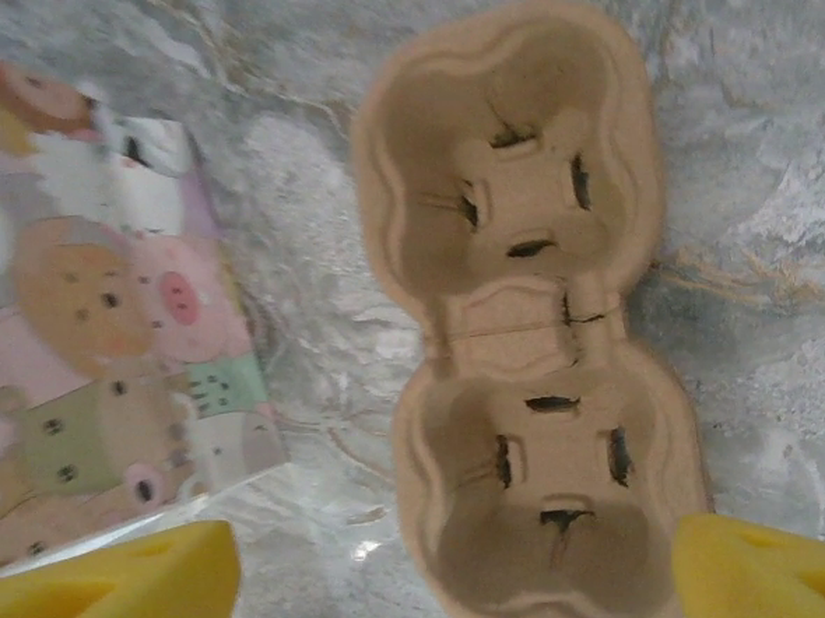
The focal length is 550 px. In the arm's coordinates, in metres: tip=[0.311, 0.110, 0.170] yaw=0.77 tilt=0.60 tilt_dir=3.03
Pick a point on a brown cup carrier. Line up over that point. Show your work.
Brown cup carrier: at (508, 164)
Going straight down, the gripper lands at: (586, 425)
Gap right in the picture ≈ -0.029 m
Gap up in the picture ≈ 0.107 m
Picture right, in the arm's axes = (cos(yaw), sin(yaw)) = (cos(0.77), sin(0.77)) = (0.718, 0.696)
Picture up, in the arm's axes = (-sin(yaw), cos(yaw)) = (-0.696, 0.718)
Move = gap right × picture right + gap up × picture up = -0.029 × (0.718, 0.696) + 0.107 × (-0.696, 0.718) = (-0.095, 0.057) m
New position = tip + move = (0.311, 0.110) + (-0.095, 0.057) = (0.216, 0.167) m
Length of the move = √((-0.095)² + 0.057²) = 0.111 m
Lined up before the move (within 0.02 m)? 0.111 ≥ 0.02, so no
